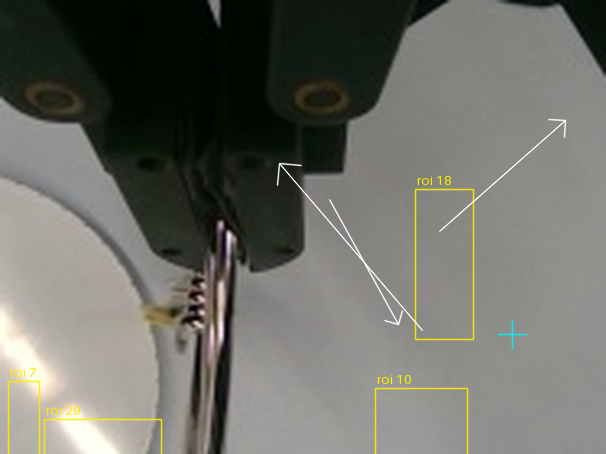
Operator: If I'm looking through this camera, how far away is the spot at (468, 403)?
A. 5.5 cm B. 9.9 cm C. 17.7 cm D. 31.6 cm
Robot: D. 31.6 cm
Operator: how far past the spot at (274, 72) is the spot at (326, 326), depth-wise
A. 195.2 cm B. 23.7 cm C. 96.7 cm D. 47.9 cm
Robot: B. 23.7 cm
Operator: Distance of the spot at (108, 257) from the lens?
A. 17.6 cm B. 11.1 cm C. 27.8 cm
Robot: C. 27.8 cm
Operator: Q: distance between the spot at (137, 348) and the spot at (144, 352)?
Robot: 0.3 cm
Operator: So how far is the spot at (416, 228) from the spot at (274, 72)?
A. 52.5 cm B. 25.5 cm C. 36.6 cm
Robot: B. 25.5 cm
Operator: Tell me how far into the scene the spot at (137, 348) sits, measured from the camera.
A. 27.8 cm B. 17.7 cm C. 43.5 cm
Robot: A. 27.8 cm
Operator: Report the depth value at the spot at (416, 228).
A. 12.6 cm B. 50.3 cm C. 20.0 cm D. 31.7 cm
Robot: D. 31.7 cm
